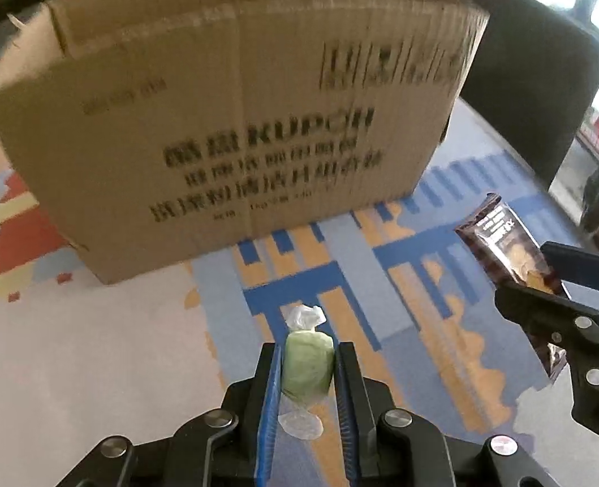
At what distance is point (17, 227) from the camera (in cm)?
22.6

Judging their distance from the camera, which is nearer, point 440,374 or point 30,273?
point 440,374

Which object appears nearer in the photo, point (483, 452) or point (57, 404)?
point (483, 452)

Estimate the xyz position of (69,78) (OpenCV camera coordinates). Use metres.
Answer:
(-0.079, -0.058, 0.091)

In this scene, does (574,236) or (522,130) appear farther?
(522,130)

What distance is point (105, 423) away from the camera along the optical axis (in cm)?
15.2

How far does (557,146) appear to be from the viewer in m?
0.49

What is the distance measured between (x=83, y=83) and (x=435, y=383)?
0.22 meters

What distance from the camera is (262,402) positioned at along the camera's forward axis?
7.9cm

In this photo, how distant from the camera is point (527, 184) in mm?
273

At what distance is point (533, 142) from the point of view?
0.52 m

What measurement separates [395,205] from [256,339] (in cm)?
13.7

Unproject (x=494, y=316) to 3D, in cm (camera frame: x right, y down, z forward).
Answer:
(12.8, 4.6, 19.9)

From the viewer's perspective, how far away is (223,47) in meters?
0.11

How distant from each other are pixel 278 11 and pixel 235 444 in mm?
132

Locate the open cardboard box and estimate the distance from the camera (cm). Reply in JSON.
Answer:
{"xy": [221, 107], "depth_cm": 13.0}

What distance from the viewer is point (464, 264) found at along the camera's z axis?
8.67 inches

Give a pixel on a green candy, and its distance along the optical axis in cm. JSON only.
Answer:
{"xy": [307, 370], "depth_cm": 11.4}

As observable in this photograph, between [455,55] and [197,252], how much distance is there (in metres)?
0.18

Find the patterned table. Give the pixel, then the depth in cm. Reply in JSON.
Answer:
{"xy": [29, 362], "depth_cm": 16.6}
